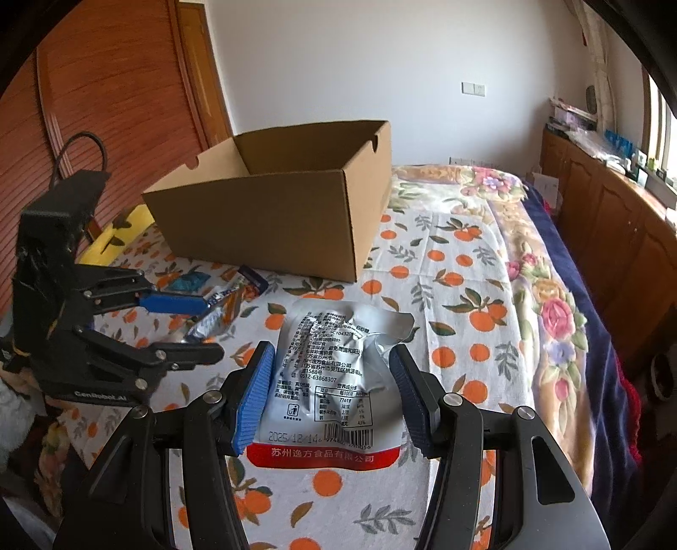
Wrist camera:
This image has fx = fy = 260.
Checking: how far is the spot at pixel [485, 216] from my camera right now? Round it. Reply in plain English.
The spot at pixel [485, 216] sits about 79cm away.

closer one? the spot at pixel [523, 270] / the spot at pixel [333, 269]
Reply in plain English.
Should be the spot at pixel [333, 269].

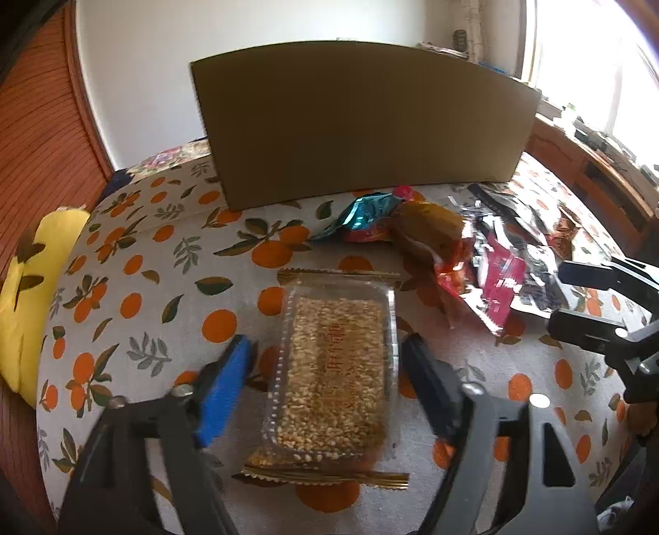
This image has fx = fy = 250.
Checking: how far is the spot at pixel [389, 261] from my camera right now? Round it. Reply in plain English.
The spot at pixel [389, 261] sits about 16cm away.

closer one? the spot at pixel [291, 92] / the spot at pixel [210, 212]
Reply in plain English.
Should be the spot at pixel [291, 92].

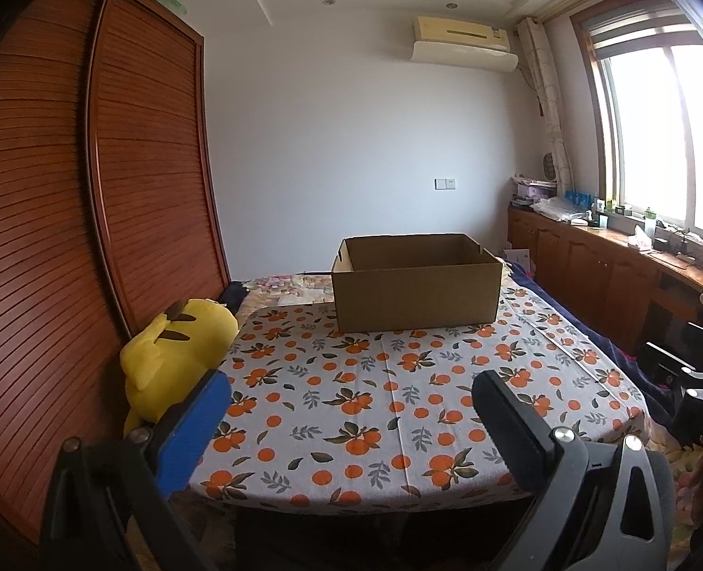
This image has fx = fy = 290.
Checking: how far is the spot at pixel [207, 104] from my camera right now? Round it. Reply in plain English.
The spot at pixel [207, 104] sits about 181cm away.

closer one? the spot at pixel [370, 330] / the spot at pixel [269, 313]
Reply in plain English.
Should be the spot at pixel [370, 330].

